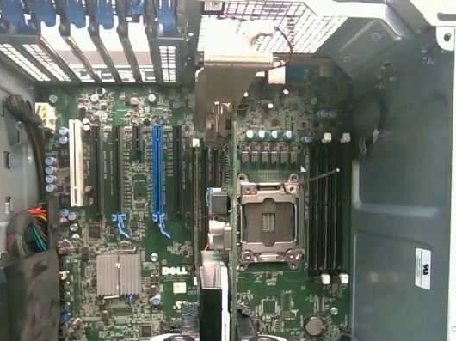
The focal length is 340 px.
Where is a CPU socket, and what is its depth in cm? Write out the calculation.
Location: (272, 208)
Endpoints: (270, 183), (271, 261)
Apparent span = sqrt((271 - 270)^2 + (261 - 183)^2) = 78 px
Actual span ≈ 8.3 cm
Distance = focal length * actual span / apparent span = 340 * 8.3 / 78 = 36.2 cm
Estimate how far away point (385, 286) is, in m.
0.307
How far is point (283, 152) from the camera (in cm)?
35.6
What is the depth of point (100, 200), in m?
0.346
